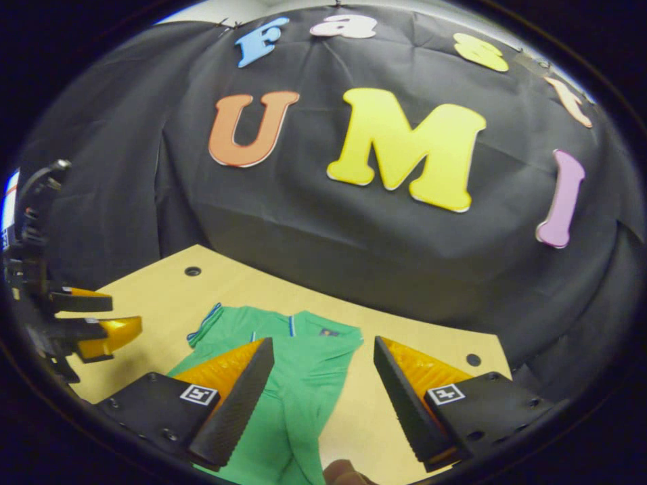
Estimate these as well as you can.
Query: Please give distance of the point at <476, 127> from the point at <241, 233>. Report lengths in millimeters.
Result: 752 millimeters
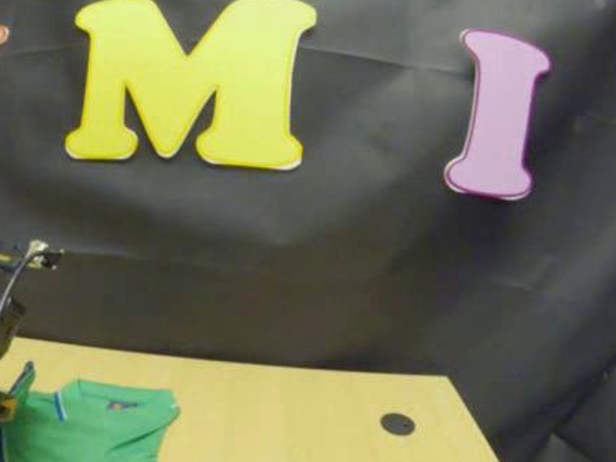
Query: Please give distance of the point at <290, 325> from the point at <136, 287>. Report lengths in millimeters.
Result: 257 millimeters
